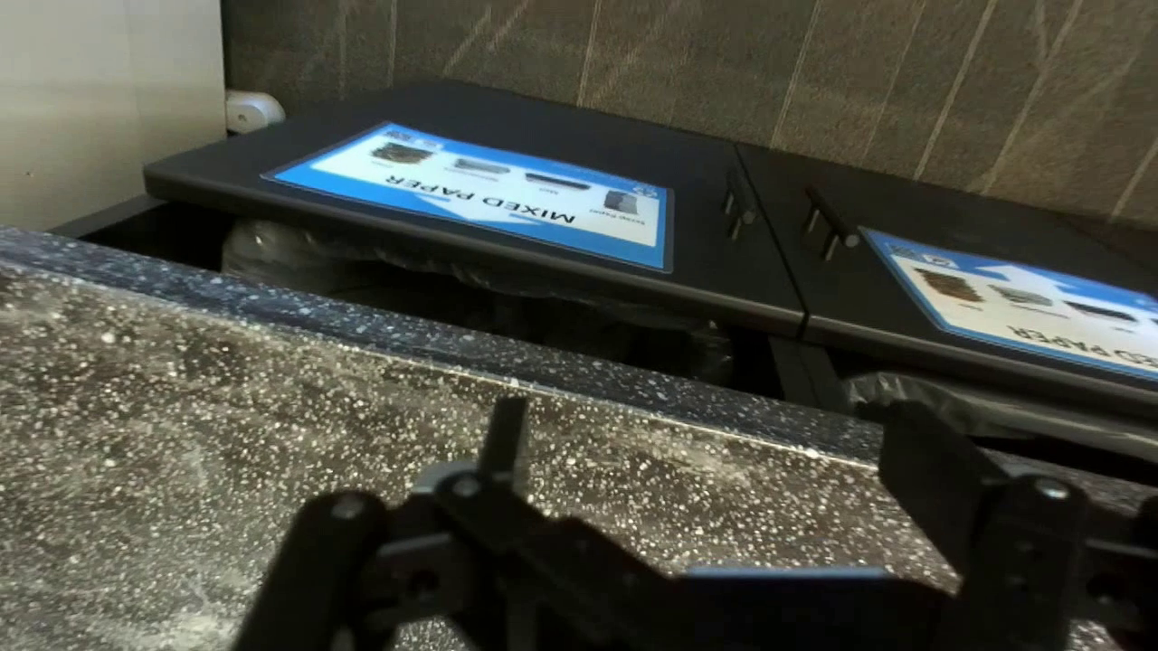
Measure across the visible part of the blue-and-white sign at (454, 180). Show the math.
Real size ≈ 28.2 cm
Endpoints: (327, 151), (669, 229)
Size in pixels = sqrt((669 - 327)^2 + (229 - 151)^2) = 351 px
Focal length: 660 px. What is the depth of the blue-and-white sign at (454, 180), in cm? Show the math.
Distance = focal length * real size / size in pixels = 660 * 28.2 / 351 = 53.0 cm
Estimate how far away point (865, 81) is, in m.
0.95
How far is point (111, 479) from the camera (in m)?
0.33
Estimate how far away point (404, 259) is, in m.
0.46
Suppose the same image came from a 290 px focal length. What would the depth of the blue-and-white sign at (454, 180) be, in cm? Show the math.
Distance = focal length * real size / size in pixels = 290 * 28.2 / 351 = 23.3 cm
